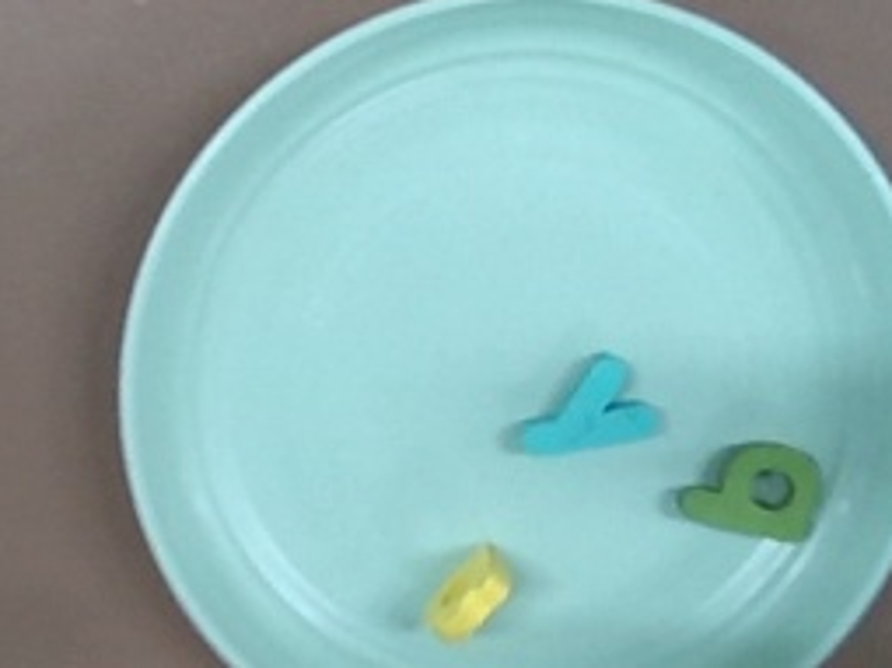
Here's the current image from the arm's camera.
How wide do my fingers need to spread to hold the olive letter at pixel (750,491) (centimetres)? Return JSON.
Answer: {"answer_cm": 3.0}
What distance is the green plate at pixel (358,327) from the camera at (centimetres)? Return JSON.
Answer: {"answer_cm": 34.5}
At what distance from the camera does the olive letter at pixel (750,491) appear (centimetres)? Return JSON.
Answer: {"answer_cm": 34.6}
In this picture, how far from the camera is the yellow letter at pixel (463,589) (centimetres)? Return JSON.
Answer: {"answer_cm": 34.9}
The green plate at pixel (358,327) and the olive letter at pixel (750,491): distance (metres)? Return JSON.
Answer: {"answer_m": 0.108}
